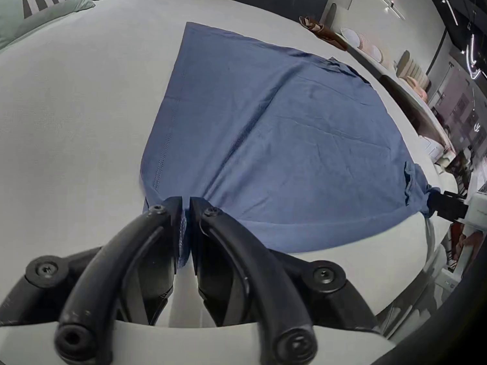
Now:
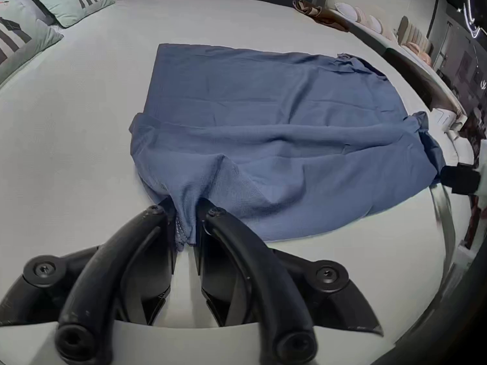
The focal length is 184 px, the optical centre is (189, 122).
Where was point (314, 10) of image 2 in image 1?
[317, 27]
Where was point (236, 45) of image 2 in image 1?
[246, 35]
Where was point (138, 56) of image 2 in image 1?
[169, 27]
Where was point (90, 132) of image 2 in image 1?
[134, 62]
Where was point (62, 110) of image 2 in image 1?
[106, 48]
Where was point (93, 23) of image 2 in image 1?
[121, 1]
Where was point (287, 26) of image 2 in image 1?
[289, 33]
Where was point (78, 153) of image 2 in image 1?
[123, 72]
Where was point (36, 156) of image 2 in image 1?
[81, 71]
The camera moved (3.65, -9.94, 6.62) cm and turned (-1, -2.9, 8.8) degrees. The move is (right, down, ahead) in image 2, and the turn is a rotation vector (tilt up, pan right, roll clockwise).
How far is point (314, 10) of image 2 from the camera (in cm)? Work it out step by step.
In image 1: (317, 27)
Lens distortion: too large to triangulate
Depth ≈ 72.1 cm
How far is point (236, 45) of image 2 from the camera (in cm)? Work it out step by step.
In image 1: (246, 35)
Lens distortion: too large to triangulate
Depth ≈ 38.2 cm
